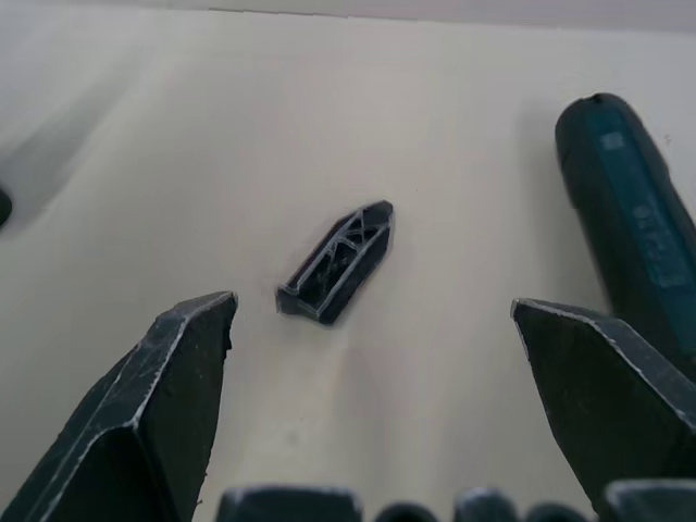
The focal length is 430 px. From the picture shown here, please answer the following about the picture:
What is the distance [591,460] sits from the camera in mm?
74

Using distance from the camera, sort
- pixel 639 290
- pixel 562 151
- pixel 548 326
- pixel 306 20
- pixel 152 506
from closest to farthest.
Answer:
pixel 152 506
pixel 548 326
pixel 639 290
pixel 562 151
pixel 306 20

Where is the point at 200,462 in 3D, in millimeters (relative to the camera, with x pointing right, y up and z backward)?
(-27, -36, -76)

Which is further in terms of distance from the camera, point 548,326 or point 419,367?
point 419,367

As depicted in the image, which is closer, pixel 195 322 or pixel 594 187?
pixel 195 322

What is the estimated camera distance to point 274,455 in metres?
0.157

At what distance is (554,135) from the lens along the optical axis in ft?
0.760

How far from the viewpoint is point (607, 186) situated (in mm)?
184

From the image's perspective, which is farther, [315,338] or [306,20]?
[306,20]

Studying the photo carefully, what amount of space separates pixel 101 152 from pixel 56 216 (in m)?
0.049

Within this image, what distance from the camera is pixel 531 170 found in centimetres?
22.0

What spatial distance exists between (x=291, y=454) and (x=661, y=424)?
0.127 m

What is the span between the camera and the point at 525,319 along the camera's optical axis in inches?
3.83

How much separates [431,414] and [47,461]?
0.130 m

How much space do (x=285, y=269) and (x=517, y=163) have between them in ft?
0.428

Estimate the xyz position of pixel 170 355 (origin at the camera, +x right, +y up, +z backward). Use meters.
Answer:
(-0.028, -0.015, -0.066)

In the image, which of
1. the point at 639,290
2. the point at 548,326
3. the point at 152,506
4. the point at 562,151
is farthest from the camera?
the point at 562,151

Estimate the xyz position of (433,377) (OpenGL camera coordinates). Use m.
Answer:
(0.031, -0.046, -0.167)

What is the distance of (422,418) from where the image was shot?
16.0 cm

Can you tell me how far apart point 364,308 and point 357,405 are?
0.134 feet

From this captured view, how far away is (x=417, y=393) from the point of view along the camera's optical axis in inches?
6.50

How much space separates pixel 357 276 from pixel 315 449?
70 millimetres

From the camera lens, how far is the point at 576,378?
0.077 meters
